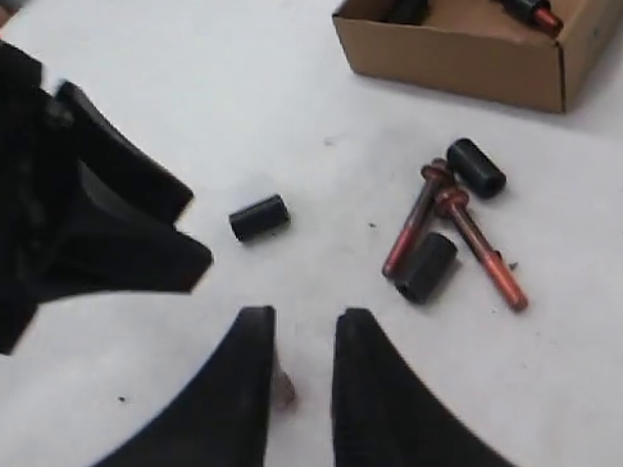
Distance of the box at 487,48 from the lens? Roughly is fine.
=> 14 inches
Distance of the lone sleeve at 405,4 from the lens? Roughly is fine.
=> 17 inches
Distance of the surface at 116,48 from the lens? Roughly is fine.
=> 24 inches
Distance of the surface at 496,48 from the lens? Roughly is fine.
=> 14 inches
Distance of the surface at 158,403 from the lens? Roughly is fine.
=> 14 inches
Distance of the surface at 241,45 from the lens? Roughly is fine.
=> 21 inches
